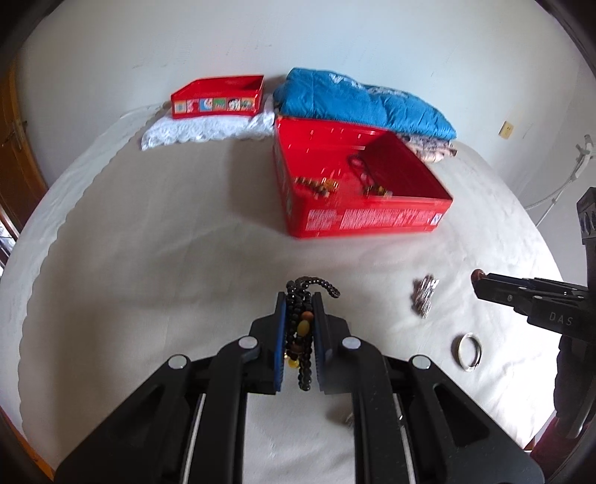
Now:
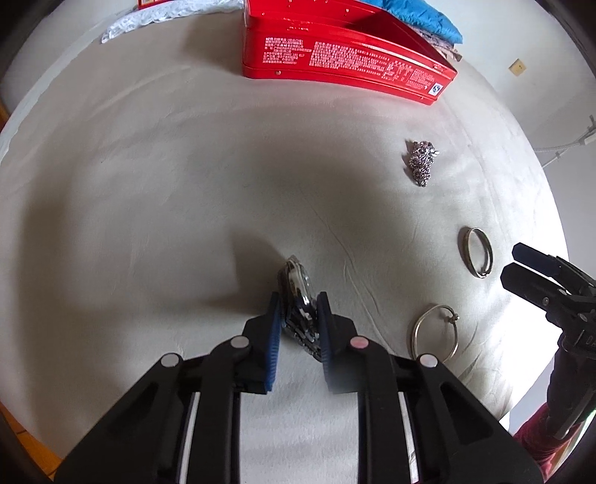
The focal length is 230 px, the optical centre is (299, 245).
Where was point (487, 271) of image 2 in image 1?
[477, 362]
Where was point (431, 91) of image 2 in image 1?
[433, 221]
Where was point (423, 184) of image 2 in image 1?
[425, 315]
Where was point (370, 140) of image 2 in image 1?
[386, 290]
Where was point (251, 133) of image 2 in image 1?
hidden
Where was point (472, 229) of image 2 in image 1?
[464, 335]
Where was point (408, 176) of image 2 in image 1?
[413, 312]
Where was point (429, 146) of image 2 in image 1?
[431, 278]
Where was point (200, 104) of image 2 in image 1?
[261, 268]
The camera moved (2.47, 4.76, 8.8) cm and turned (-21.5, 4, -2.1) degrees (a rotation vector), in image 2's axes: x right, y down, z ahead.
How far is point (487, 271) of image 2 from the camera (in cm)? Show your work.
Same point in image 1: (477, 362)
Lens distortion: too large to triangulate
Depth by eye ≈ 16.7 cm
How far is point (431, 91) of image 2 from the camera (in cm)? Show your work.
Same point in image 1: (433, 221)
Lens distortion: too large to triangulate
Depth by eye ≈ 20.2 cm
